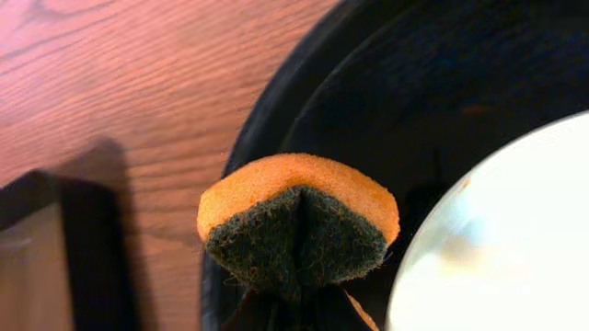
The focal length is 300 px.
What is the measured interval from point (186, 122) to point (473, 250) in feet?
0.576

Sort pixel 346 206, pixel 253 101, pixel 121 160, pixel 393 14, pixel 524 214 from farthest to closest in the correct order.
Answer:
1. pixel 121 160
2. pixel 253 101
3. pixel 393 14
4. pixel 524 214
5. pixel 346 206

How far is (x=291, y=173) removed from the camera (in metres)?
0.077

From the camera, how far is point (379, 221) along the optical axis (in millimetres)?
74

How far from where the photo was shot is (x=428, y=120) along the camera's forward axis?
0.450 ft

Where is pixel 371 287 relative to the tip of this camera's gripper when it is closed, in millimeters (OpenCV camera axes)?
(36, 23, 44)

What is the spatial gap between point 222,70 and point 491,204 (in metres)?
0.164

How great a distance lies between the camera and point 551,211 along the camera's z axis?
0.114 m

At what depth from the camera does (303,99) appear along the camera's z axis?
0.501 feet

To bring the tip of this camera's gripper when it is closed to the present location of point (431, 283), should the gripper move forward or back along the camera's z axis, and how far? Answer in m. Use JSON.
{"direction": "forward", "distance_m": 0.032}

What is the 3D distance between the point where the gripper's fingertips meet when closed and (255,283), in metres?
0.027

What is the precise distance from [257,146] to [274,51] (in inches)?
2.54

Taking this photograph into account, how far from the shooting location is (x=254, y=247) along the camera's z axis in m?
0.068

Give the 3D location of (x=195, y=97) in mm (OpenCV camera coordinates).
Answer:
(-66, -46, 196)

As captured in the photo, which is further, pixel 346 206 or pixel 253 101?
pixel 253 101

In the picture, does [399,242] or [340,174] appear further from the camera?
[399,242]

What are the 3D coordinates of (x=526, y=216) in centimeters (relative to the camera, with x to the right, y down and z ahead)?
(9.1, 2.0, 11.7)

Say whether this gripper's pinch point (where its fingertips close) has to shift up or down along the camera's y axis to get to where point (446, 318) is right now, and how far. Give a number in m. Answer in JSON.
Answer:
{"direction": "down", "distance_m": 0.031}

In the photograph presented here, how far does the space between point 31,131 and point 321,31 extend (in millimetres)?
277

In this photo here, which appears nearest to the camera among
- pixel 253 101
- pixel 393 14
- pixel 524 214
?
pixel 524 214

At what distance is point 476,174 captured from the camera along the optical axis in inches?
4.84

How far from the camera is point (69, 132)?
0.242 metres

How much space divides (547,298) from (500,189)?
0.143 ft

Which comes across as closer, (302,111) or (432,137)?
(432,137)

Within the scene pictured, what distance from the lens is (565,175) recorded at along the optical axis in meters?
0.113

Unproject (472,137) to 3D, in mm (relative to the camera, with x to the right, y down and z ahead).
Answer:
(77, -13, 130)
